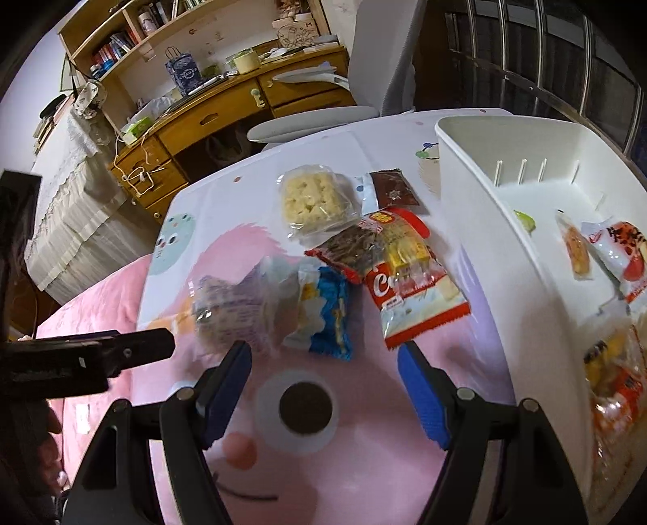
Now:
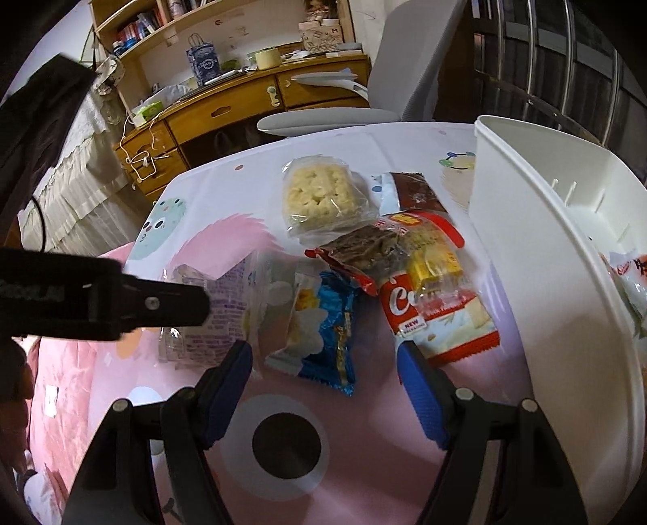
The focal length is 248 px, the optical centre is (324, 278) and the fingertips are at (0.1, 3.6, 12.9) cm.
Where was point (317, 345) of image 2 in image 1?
[321, 325]
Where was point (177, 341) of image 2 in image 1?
[211, 336]
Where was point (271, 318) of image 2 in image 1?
[283, 309]
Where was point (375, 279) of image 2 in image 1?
[360, 270]
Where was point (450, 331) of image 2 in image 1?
[424, 305]
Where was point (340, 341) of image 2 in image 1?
[337, 320]
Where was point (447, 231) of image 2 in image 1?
[415, 225]
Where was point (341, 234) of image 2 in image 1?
[332, 234]
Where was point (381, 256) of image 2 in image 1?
[363, 251]
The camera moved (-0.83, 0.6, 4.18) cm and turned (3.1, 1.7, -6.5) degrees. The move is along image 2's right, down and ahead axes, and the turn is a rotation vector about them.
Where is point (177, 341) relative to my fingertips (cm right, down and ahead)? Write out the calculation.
Match in image 1: (211, 336)
Lens distortion: too large to triangulate
Estimated depth ~ 12.8 cm
Right of the camera ~ -8.9 cm
Down from the camera ~ 3.9 cm
Offset = (right, down, depth) - fingertips = (-8.9, 3.9, 12.8) - (0.1, 3.6, 12.9) = (-9.0, 0.3, -0.1) cm
Between the fingers? no
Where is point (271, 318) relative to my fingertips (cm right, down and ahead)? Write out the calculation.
Match in image 1: (283, 309)
Lens distortion: small
Without the rotation = (283, 309) rotated by (-3.1, -1.7, 6.5) degrees = (271, 318)
Parallax in x = 271 - 271 = 0 px, too small to triangulate
Estimated depth ~ 16.7 cm
Right of the camera = (x - centre x) * depth / focal length = (271 - 324) * 16.7 / 248 = -3.6 cm
Down from the camera = (y - centre y) * depth / focal length = (318 - 278) * 16.7 / 248 = 2.7 cm
Offset = (right, down, depth) - fingertips = (-3.6, 2.7, 16.7) - (0.1, 3.6, 12.9) = (-3.7, -0.9, 3.8) cm
Between the fingers? no
